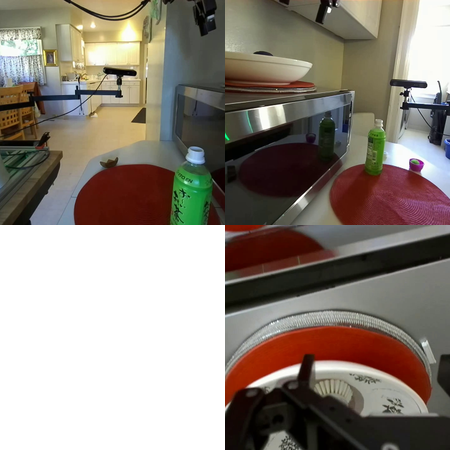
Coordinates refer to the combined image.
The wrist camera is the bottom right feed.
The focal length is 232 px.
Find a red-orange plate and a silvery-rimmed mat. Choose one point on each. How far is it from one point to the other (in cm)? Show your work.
Red-orange plate: pixel (340, 343), depth ≈ 33.9 cm
Silvery-rimmed mat: pixel (334, 317), depth ≈ 32.3 cm
Offset across the image ≈ 3.9 cm
Depth offset = 33.9 − 32.3 = 1.6 cm
Straight-line distance = √(offset across the image² + depth offset²) = √(3.9² + 1.6²) = 4.2 cm
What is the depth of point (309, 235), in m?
0.54
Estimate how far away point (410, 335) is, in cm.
36.3
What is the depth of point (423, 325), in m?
0.35
